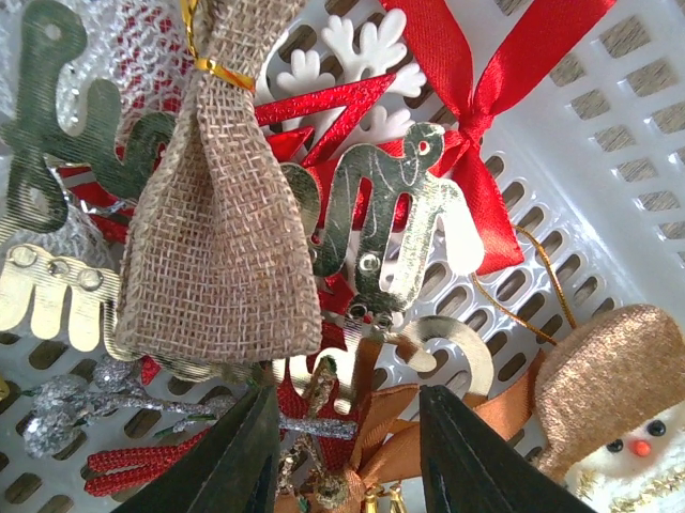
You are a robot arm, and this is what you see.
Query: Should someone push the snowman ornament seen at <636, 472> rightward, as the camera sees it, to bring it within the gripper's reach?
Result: no
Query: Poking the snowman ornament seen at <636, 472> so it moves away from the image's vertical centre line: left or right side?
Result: left
